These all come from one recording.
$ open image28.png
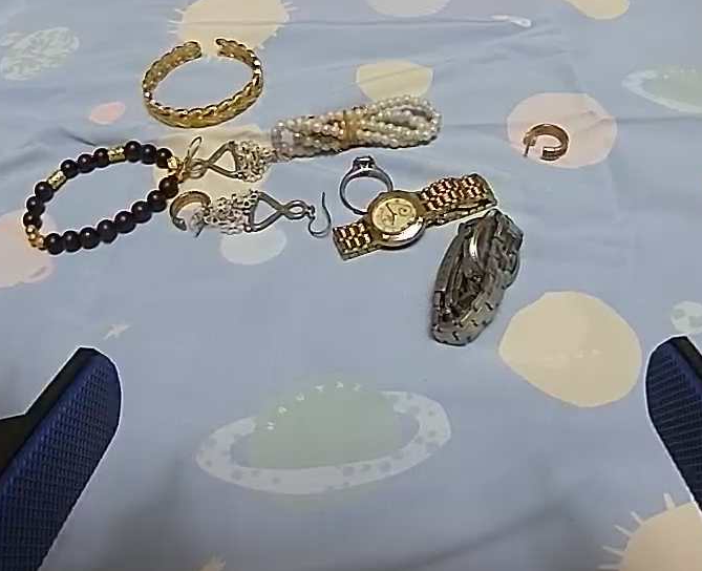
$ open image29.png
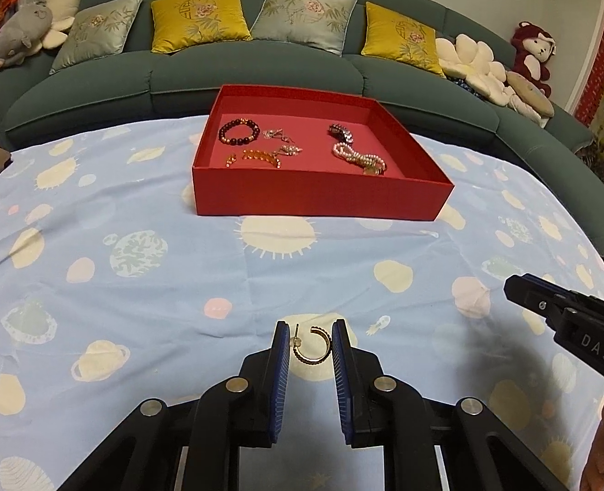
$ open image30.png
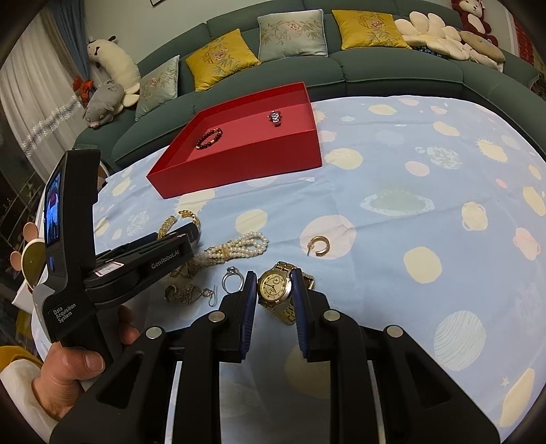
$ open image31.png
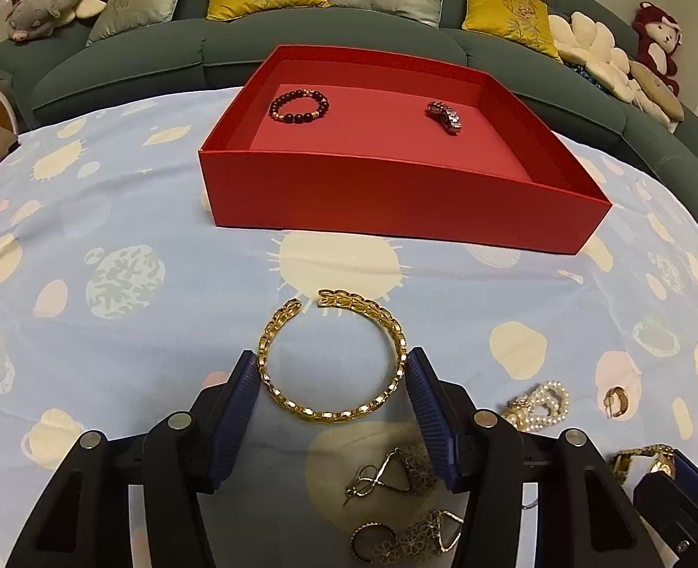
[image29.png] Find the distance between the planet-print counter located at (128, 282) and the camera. The planet-print counter located at (128, 282) has a depth from the camera of 181 millimetres.
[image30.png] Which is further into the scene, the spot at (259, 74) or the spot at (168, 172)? Given the spot at (259, 74) and the spot at (168, 172), the farther one from the lens is the spot at (259, 74).
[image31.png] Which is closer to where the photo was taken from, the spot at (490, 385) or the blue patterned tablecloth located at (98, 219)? Comparing how far the spot at (490, 385) and the blue patterned tablecloth located at (98, 219) are from the camera, the nearer is the spot at (490, 385).
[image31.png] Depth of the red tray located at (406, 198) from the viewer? Looking through the camera, the red tray located at (406, 198) is about 153 millimetres away.
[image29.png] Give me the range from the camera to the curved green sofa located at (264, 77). The distance from the camera to the curved green sofa located at (264, 77) is 765 millimetres.
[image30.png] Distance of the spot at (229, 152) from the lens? The estimated depth of the spot at (229, 152) from the camera is 225 millimetres.
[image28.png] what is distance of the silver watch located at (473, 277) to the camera The distance between the lens and the silver watch located at (473, 277) is 211 millimetres.
